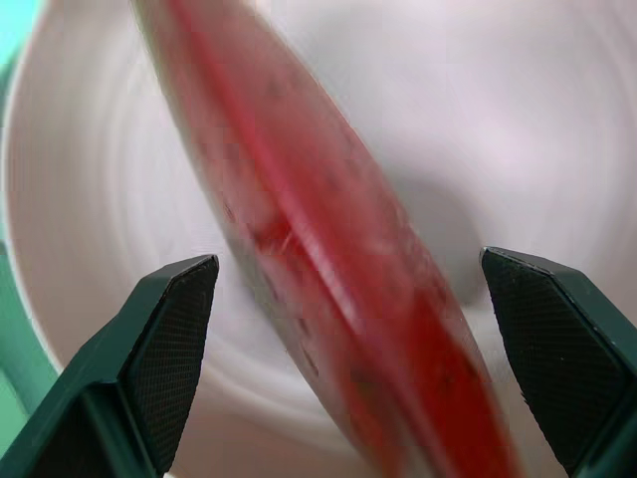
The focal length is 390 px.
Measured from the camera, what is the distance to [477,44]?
0.388 ft

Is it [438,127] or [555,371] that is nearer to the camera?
[555,371]

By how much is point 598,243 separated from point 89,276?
14.9 centimetres

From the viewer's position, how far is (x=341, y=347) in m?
0.072

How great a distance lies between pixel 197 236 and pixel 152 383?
6.3 centimetres

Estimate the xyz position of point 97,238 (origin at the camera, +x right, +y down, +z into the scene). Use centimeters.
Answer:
(-6.9, 0.0, 12.5)

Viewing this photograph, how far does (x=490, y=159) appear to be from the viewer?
0.115 metres

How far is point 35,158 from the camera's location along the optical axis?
11.4 centimetres

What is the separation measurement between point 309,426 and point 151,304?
0.215 ft

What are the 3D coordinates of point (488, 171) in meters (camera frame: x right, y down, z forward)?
(0.051, -0.020, 0.115)

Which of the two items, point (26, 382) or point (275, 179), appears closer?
point (275, 179)

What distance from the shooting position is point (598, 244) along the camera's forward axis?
0.109 metres

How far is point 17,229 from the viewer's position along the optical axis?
0.355ft

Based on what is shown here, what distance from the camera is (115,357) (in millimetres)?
61

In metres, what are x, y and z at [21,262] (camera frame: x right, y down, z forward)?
(-0.080, 0.007, 0.106)

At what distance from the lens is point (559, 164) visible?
4.45 inches

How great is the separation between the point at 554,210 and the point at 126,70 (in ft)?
0.456

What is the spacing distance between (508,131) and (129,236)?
0.399ft

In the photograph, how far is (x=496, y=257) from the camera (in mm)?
95

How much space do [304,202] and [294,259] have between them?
1.1 cm

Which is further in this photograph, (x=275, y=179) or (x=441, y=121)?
(x=441, y=121)
